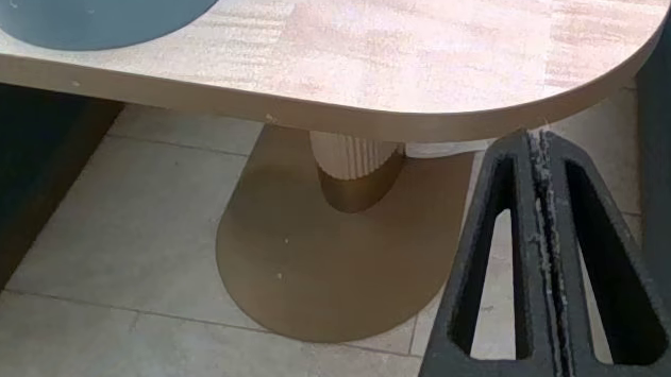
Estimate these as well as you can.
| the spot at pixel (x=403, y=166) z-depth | 45.8 in |
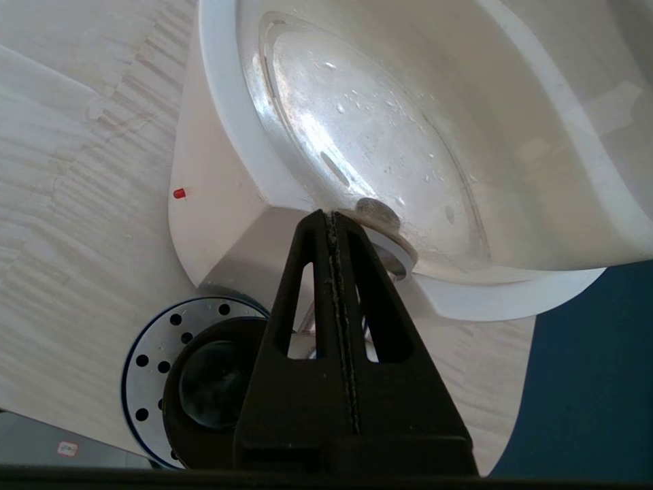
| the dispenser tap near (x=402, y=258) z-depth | 5.4 in |
